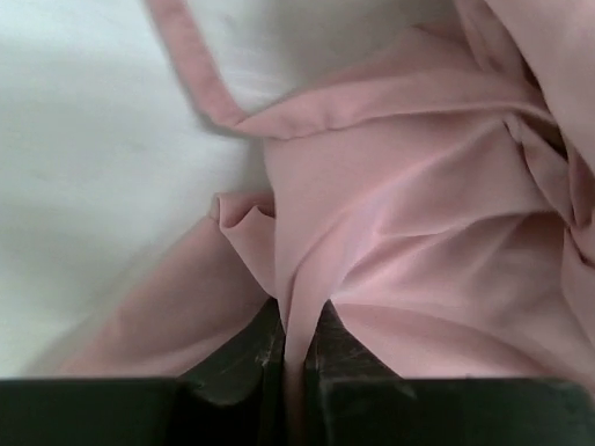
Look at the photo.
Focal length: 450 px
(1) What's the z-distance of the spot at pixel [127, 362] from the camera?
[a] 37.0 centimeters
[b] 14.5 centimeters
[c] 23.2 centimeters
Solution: b
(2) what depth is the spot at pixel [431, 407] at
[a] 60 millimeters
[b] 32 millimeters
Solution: b
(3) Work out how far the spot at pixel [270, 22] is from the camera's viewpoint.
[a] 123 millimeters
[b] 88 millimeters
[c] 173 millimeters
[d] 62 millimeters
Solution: a
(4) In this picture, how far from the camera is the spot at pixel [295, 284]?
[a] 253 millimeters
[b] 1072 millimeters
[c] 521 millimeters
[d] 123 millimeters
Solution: d
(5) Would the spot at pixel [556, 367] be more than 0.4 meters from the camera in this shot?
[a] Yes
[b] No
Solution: b
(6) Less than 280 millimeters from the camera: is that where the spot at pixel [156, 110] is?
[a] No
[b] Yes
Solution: b
